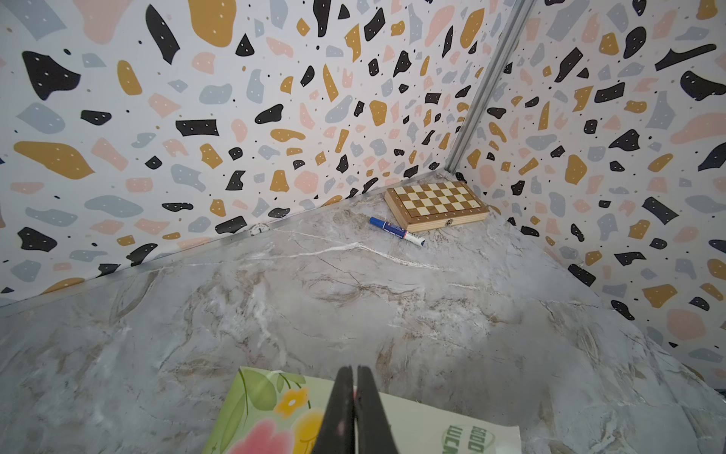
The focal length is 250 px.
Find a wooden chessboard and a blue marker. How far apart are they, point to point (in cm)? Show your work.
Wooden chessboard: pixel (427, 207), depth ~ 61.0 cm
Blue marker: pixel (387, 226), depth ~ 56.8 cm
Difference in the image plane ~ 11.1 cm
Depth difference = 61.0 - 56.8 = 4.2 cm
Distance = sqrt(difference in the image plane**2 + depth difference**2) = sqrt(11.1**2 + 4.2**2) = 11.9 cm
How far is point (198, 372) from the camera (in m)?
0.349
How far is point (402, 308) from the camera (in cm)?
46.2
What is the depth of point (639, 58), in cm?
46.8
